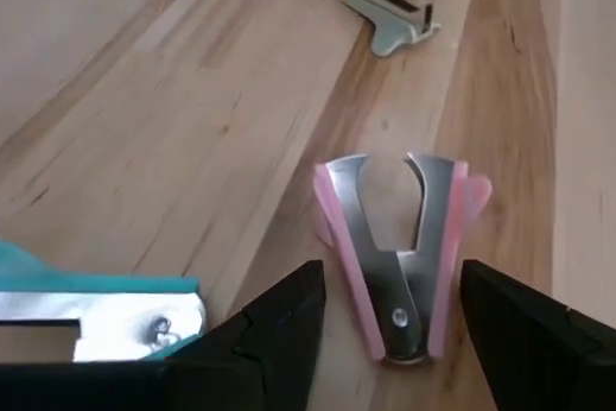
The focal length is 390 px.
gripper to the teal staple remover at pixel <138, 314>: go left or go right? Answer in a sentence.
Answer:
For alignment with the teal staple remover at pixel <138, 314>, the direction of travel is left.
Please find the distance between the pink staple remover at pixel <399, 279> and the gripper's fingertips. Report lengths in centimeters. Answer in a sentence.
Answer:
The Euclidean distance from the gripper fingertips to the pink staple remover at pixel <399, 279> is 1 centimeter.
